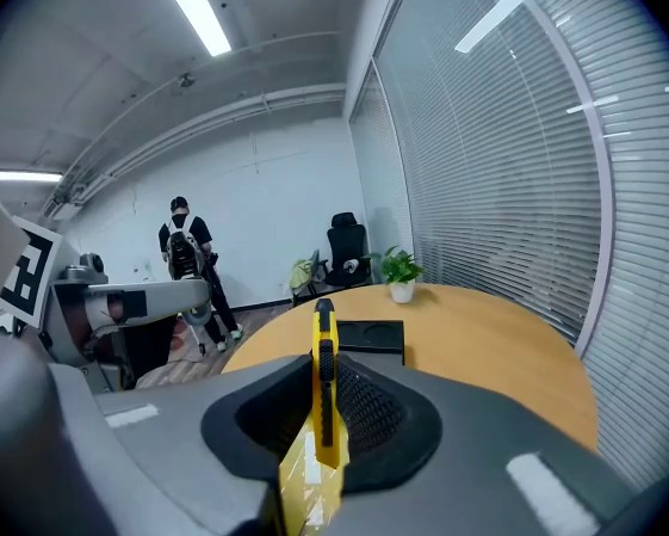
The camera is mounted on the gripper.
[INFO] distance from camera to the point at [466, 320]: 0.49 meters.
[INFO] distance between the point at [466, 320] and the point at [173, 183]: 3.72 meters.
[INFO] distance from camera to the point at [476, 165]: 0.57 meters.
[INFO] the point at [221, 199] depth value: 2.28 meters.
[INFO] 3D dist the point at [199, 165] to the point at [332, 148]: 2.04 meters.
